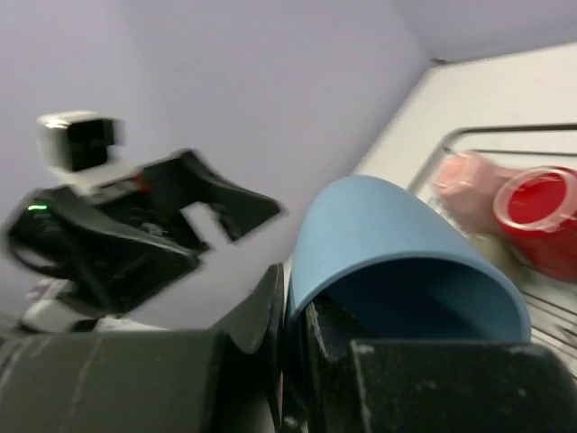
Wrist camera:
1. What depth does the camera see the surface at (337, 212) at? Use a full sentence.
In camera coordinates, the surface at (337, 212) has a depth of 13cm.
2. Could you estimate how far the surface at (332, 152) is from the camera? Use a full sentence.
The estimated depth of the surface at (332, 152) from the camera is 85cm.
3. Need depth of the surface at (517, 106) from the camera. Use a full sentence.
From the look of it, the surface at (517, 106) is 56cm from the camera.
